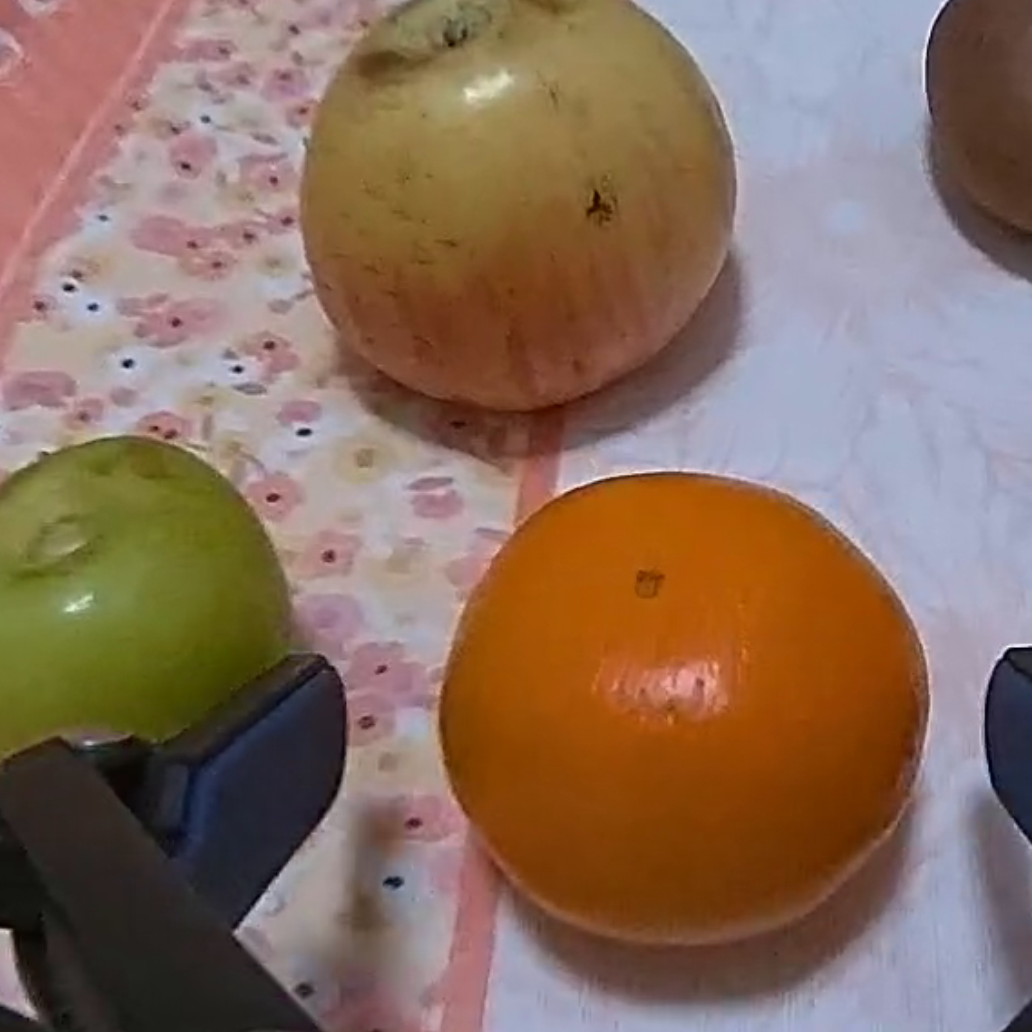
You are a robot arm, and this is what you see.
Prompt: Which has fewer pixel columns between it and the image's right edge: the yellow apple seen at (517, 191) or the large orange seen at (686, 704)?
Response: the large orange

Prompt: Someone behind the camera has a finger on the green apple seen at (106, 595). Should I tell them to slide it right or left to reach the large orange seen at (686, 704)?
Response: right

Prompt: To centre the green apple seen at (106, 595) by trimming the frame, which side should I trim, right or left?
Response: right

